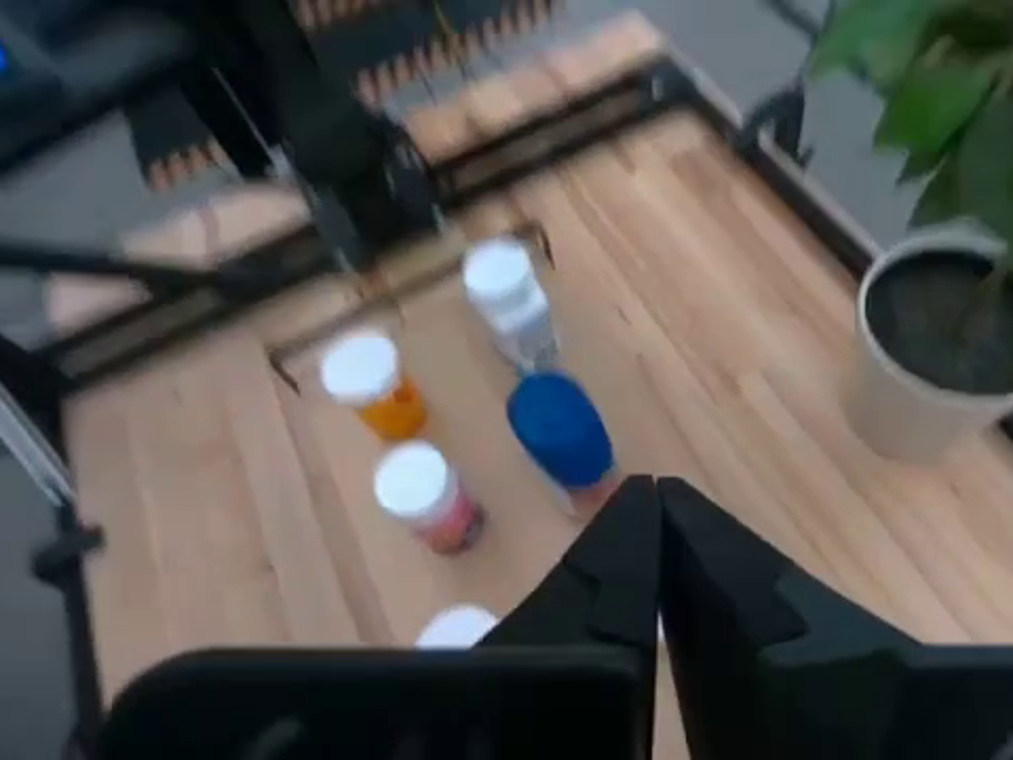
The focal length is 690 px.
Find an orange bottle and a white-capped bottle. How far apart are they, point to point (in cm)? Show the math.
Orange bottle: at (364, 381), depth ≈ 38.6 cm
White-capped bottle: at (505, 292), depth ≈ 38.8 cm
Gap in the image plane ≈ 9.4 cm
Depth gap = 38.8 − 38.6 = 0.2 cm
Total distance = √(gap in the image plane² + depth gap²) = √(9.4² + 0.2²) = 9.4 cm
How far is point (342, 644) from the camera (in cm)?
52.7
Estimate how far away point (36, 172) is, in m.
0.81
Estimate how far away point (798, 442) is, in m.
0.57
